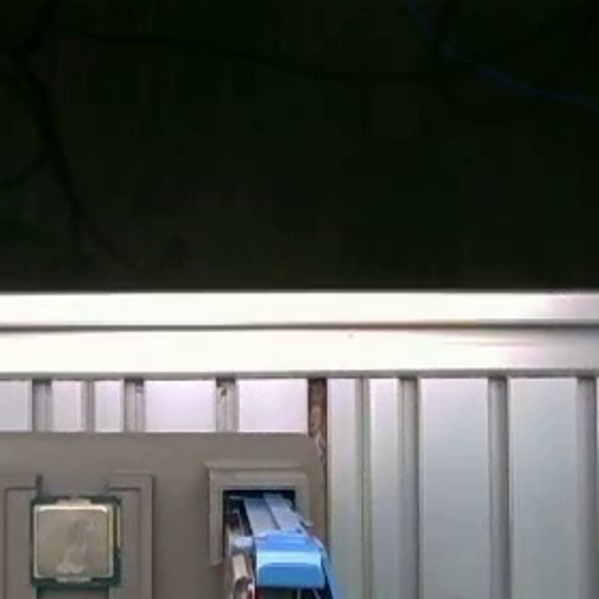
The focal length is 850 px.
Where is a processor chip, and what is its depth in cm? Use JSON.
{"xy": [73, 527], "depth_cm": 34.4}
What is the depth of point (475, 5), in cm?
122.6
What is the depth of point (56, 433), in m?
0.36
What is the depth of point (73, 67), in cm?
120.8
